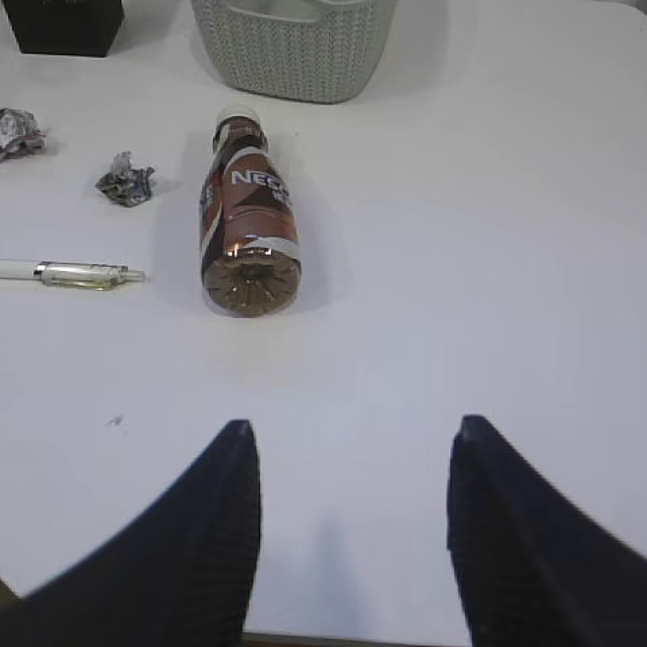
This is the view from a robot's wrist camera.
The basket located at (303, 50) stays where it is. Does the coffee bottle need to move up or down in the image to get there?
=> up
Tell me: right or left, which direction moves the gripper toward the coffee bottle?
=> left
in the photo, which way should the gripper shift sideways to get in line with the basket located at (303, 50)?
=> left
